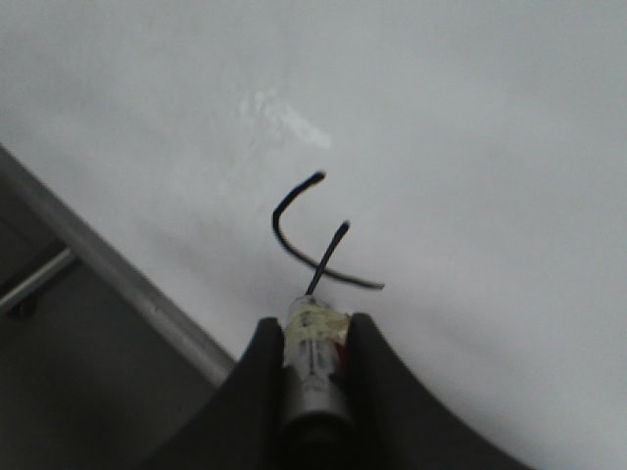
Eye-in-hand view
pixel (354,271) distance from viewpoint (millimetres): 198
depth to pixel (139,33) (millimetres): 243
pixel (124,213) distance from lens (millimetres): 259
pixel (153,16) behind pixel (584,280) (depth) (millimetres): 80
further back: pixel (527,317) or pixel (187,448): pixel (527,317)
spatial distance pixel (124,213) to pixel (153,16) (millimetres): 102
